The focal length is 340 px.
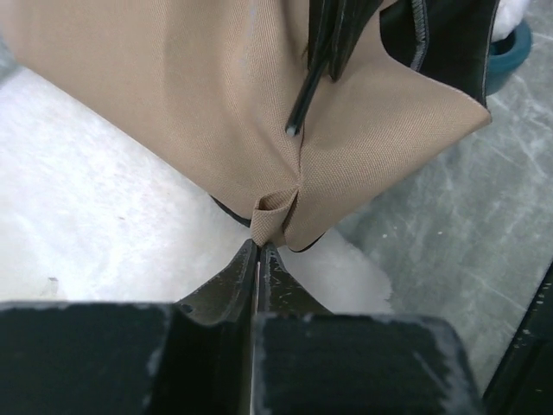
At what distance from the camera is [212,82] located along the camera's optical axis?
0.531 feet

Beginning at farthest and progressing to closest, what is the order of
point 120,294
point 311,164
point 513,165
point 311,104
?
point 513,165 > point 120,294 > point 311,104 > point 311,164

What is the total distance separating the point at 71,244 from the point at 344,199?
0.17 metres

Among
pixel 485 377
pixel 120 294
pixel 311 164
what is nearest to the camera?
pixel 311 164

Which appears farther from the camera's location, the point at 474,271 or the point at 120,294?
the point at 474,271

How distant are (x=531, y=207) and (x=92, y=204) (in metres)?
0.32

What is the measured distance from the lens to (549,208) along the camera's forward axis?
0.27m

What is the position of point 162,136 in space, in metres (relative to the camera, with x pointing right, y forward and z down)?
(-0.055, 0.164, -0.036)

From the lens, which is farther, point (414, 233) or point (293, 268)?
point (414, 233)

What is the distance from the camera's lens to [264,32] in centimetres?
15.3

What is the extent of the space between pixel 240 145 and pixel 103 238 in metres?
0.10

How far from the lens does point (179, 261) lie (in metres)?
0.18

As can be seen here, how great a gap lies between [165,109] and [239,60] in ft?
0.14

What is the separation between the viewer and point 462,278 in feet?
0.87

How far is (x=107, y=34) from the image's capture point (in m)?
0.17

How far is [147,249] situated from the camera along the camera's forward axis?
7.29 inches

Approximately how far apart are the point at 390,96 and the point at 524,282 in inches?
8.12

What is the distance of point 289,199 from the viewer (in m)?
0.14

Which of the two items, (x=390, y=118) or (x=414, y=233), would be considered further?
(x=414, y=233)

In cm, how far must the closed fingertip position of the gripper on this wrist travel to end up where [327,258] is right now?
5.1

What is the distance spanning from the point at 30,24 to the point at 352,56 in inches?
7.05

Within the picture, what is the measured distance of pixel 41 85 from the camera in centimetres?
22.1

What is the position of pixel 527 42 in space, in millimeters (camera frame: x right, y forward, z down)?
(194, 258, -129)

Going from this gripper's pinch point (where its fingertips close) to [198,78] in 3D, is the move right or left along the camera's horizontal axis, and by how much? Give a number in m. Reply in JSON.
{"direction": "left", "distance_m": 0.031}

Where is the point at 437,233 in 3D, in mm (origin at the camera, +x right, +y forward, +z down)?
(133, 275, 20)

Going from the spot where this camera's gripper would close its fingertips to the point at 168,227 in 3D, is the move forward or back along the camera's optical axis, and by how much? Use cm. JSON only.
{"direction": "forward", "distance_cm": 3.5}

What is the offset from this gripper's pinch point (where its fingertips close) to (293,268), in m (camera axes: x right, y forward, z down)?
(0.015, 0.027, 0.013)
